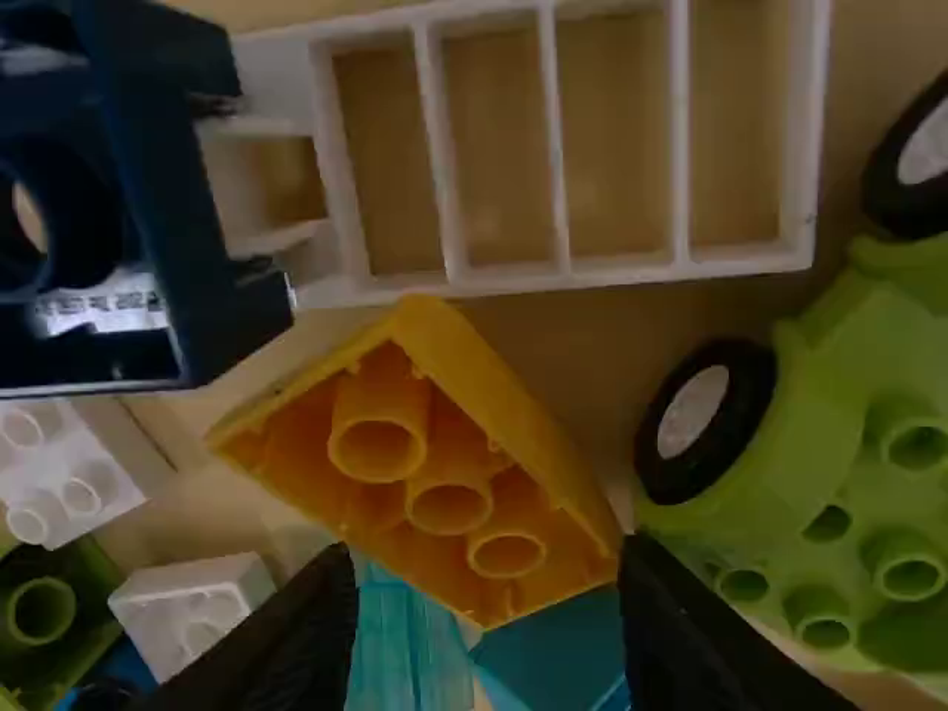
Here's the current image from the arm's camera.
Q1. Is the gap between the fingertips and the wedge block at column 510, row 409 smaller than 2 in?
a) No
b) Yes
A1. b)

